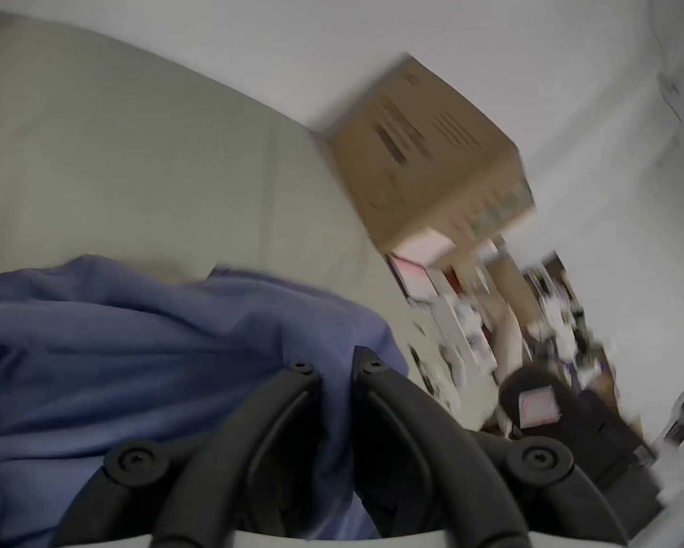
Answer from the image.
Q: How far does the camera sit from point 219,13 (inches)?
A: 19
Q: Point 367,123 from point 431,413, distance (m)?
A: 1.01
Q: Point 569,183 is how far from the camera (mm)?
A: 1822
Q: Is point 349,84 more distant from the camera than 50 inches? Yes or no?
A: No.
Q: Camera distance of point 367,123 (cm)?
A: 89
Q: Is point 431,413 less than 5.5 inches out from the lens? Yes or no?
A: Yes.
